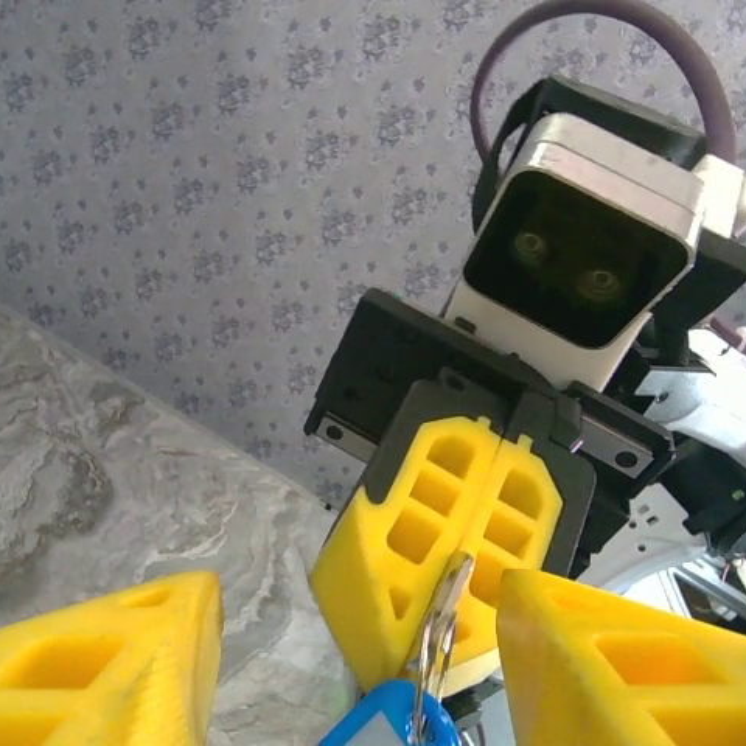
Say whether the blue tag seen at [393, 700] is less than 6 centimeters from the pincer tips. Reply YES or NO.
YES

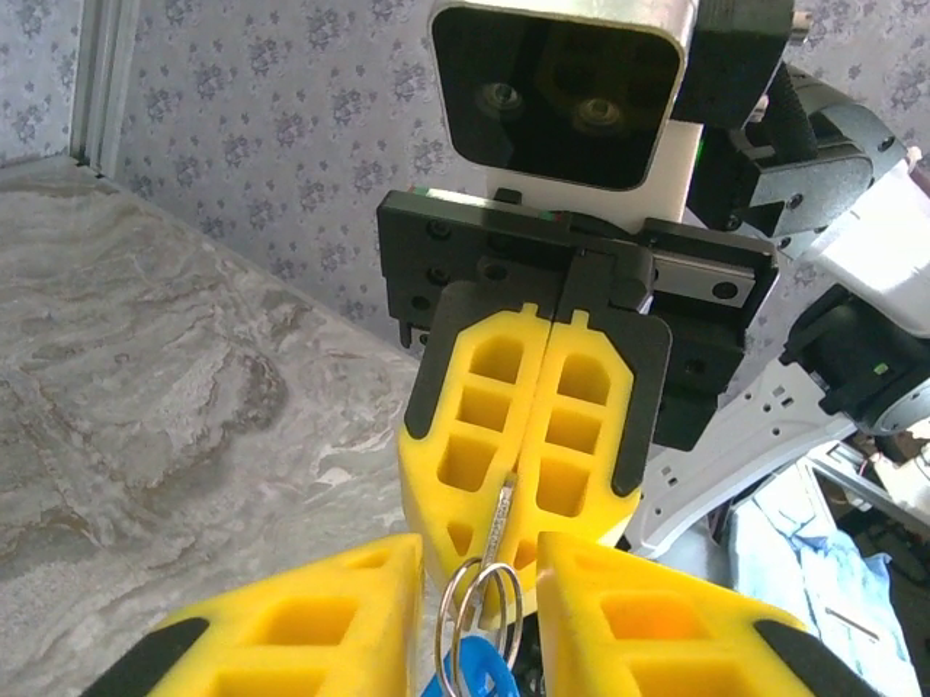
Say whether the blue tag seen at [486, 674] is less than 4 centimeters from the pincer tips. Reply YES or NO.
YES

